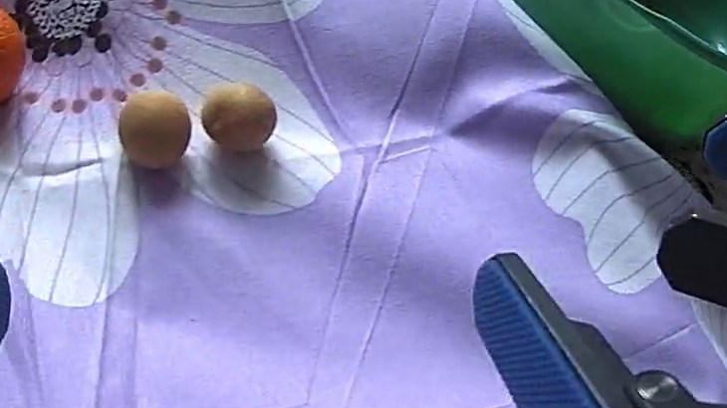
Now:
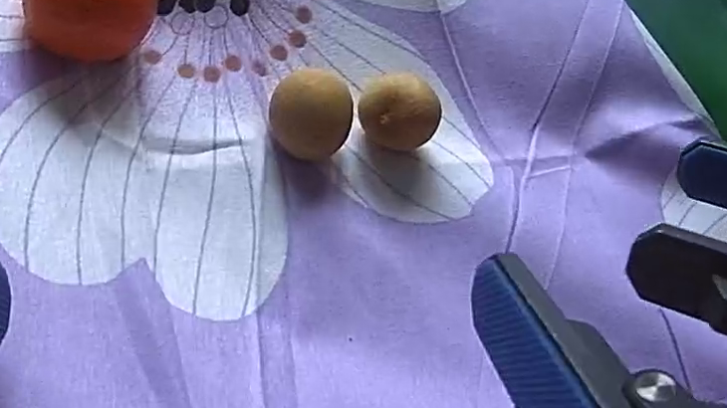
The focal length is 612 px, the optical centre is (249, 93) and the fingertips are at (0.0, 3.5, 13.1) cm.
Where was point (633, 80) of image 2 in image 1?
[496, 53]
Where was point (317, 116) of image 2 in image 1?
[153, 131]
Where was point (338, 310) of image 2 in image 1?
[182, 296]
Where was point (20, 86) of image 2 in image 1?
out of view
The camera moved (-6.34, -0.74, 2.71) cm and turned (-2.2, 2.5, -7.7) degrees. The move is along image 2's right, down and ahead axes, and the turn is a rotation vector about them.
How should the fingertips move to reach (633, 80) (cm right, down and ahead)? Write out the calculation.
In image 1: (496, 53)
Lens distortion: too large to triangulate
Depth by eye: about 21.3 cm
Right of the camera: about 15.6 cm
Down from the camera: about -0.5 cm
Offset = (right, down, depth) - fingertips = (15.6, -0.5, 21.3) - (0.0, 3.5, 13.1) = (15.6, -4.0, 8.2) cm
Between the fingers? no
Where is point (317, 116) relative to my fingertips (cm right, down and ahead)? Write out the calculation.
In image 1: (153, 131)
Lens distortion: small
With the camera's turn undone = (153, 131) rotated by (2.2, -2.5, 7.7) degrees = (123, 93)
Disparity in x = 123 - 317 = -194 px
Pixels from centre = 123 - 249 = -126 px
Depth = (focal length * move right - pixels from centre * move ahead) / disparity = (612 * (-6.34) - (-126) * 2.71) / (-194) = (-3880.08 - (-341.46)) / (-194) = -3538.62 / (-194) = 18.2 cm
Right of the camera = (x - centre x) * depth / focal length = (317 - 249) * 18.2 / 612 = 2.0 cm
Down from the camera = (y - centre y) * depth / focal length = (116 - 93) * 18.2 / 612 = 0.7 cm
Offset = (right, down, depth) - fingertips = (2.0, 0.7, 18.2) - (0.0, 3.5, 13.1) = (2.0, -2.8, 5.1) cm
Between the fingers? no
